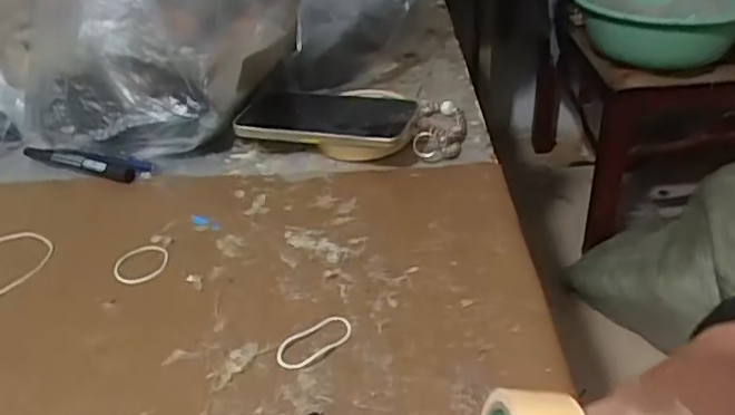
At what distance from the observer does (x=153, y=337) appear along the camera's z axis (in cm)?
41.2

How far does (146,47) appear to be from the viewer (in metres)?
0.54

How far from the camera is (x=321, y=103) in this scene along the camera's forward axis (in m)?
0.60

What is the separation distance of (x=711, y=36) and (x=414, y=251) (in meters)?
0.91

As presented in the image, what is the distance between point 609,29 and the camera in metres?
1.10

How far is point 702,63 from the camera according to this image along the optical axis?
1.12 meters

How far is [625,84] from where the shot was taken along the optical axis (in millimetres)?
1161

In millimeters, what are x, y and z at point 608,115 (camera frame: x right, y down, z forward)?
(466, -178, 1230)

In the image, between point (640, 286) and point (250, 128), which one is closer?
point (250, 128)

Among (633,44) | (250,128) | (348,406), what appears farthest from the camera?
(633,44)

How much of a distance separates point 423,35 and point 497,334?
532mm

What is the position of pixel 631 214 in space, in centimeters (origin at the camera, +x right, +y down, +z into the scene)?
(62.9, 1.7, 151.5)

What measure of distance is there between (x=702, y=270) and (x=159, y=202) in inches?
37.77

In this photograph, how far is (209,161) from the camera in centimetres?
59.4

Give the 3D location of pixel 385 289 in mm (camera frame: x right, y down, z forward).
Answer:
(12, 55, 427)

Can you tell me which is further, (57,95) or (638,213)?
(638,213)

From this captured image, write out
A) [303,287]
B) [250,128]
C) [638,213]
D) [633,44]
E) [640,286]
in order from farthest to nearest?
[638,213], [640,286], [633,44], [250,128], [303,287]

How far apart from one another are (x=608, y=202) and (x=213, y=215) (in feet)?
3.85

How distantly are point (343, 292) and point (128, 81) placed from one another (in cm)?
28.4

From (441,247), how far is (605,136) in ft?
3.16

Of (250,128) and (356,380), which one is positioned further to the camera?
(250,128)

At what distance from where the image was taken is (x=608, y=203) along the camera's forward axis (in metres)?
1.47

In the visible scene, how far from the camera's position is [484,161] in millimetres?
552
